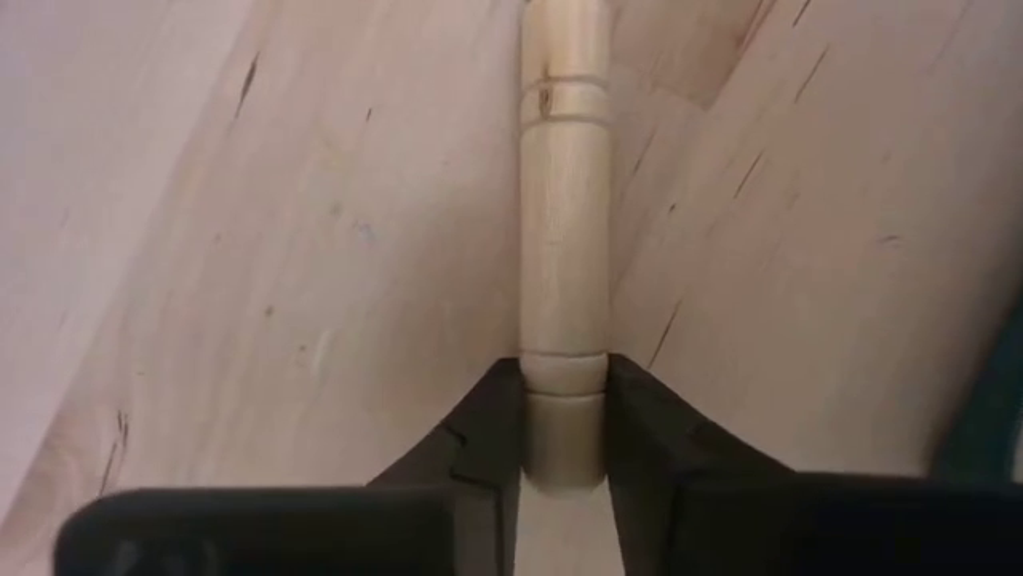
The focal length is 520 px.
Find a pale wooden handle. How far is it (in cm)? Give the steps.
Pixel: (573, 202)
Opposite edges: (522, 244), (608, 244)
Apparent size = 608 - 522 = 86 px
Real size ≈ 1.6 cm
Depth = focal length · real size / apparent size = 520 · 1.6 / 86 = 9.7 cm
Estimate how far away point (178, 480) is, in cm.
10.8
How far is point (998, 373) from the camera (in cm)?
11.6
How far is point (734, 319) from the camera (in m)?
0.12
